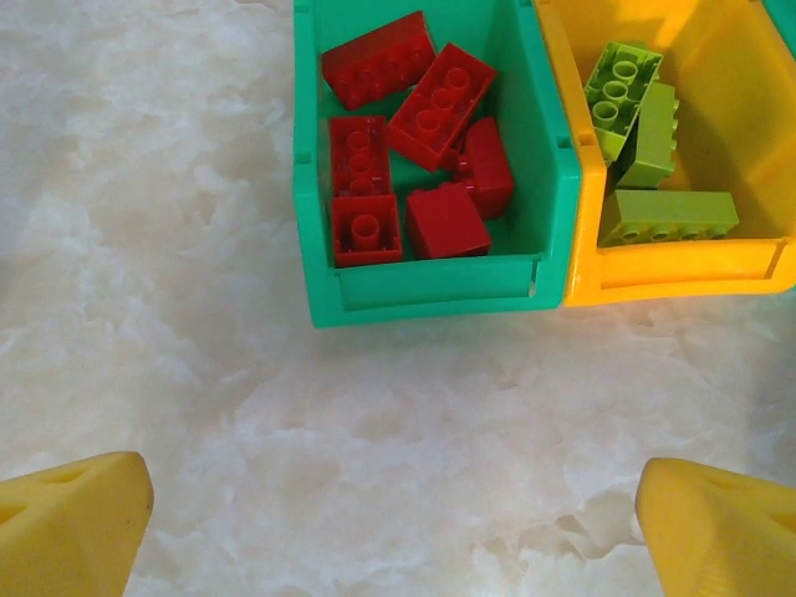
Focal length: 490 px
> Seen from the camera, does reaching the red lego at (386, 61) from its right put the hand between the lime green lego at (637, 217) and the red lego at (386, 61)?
yes
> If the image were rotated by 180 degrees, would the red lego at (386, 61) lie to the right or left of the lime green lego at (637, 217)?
right
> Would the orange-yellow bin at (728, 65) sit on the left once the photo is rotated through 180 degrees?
yes
